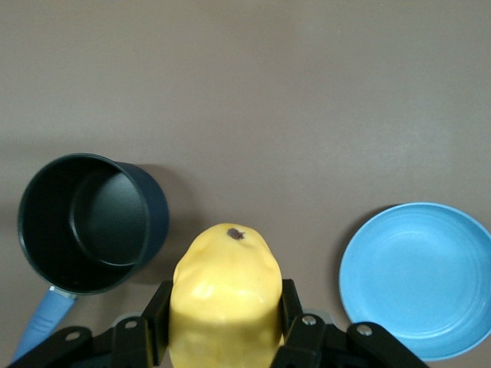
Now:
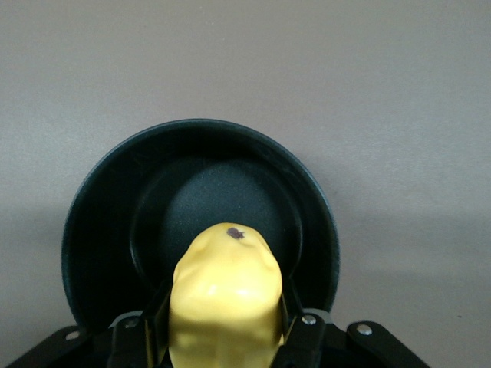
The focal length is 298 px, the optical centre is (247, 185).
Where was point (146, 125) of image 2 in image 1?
[78, 150]
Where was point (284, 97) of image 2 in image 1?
[155, 130]
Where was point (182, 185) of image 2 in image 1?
[98, 185]
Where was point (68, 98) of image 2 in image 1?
[33, 135]
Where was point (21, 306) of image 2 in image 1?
[12, 260]
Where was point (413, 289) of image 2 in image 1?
hidden
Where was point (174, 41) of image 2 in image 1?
[91, 97]
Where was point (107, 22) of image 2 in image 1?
[53, 88]
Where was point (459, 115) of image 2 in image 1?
[260, 136]
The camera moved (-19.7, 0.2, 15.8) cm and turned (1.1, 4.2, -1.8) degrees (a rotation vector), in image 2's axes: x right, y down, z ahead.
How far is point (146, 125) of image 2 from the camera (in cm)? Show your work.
In image 1: (78, 150)
Lens distortion: small
Corrected for the turn = (78, 150) rotated by (-1.1, -4.2, 1.8) degrees = (49, 148)
Parallax in x = 49 − 146 = -97 px
Pixels from centre = 49 − 247 = -198 px
Depth = (focal length × move right − pixels from centre × move ahead) ÷ parallax = (298 × (-19.7) − (-198) × 15.8) ÷ (-97) = (-5870.6 − (-3128.4)) ÷ (-97) = -2742.2 ÷ (-97) = 28.3 cm
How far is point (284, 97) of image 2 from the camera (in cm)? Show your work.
In image 1: (155, 130)
Lens distortion: small
Corrected for the turn = (155, 130) rotated by (-1.1, -4.2, 1.8) degrees = (133, 131)
Parallax in x = 133 − 284 = -151 px
Pixels from centre = 133 − 247 = -114 px
Depth = (focal length × move right − pixels from centre × move ahead) ÷ parallax = (298 × (-19.7) − (-114) × 15.8) ÷ (-151) = (-5870.6 − (-1801.2)) ÷ (-151) = -4069.4 ÷ (-151) = 26.9 cm
